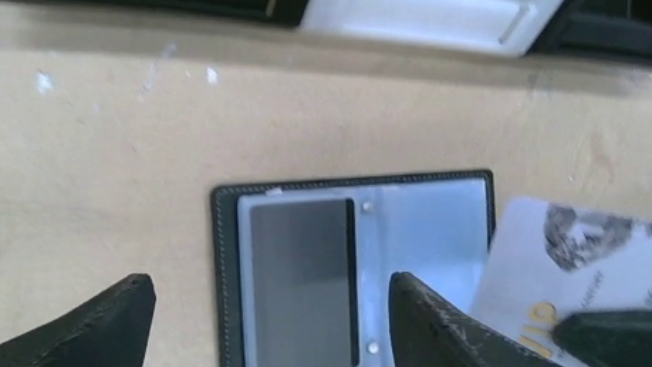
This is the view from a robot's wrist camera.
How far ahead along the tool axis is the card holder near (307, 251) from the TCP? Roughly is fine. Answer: 8 cm
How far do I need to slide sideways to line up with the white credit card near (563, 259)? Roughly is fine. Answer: 9 cm to the right
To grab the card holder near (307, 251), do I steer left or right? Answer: right
